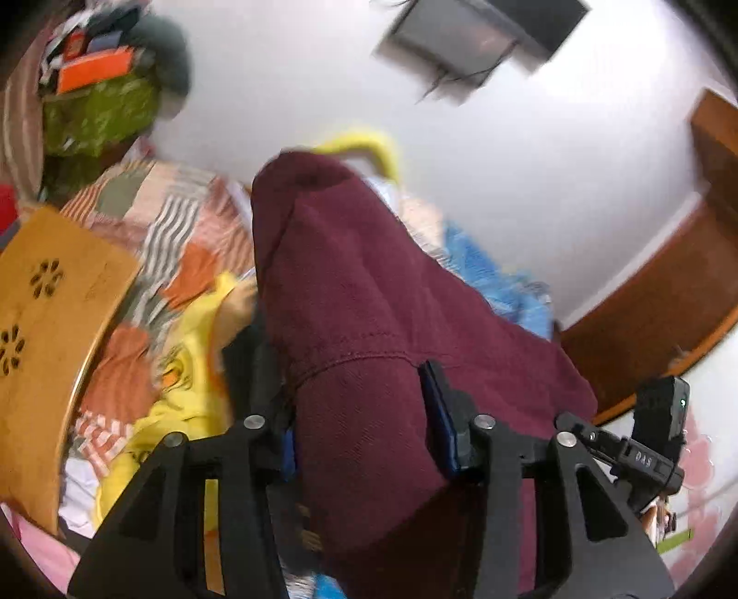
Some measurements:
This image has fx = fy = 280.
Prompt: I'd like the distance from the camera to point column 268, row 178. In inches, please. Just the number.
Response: 5.1

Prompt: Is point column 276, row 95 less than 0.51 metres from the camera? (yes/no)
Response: no

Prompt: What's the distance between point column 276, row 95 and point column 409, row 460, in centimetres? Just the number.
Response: 122.6

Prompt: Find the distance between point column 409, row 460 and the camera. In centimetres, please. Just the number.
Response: 6.9

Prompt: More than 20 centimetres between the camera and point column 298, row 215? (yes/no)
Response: no

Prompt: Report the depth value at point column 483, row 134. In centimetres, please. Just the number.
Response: 100.1

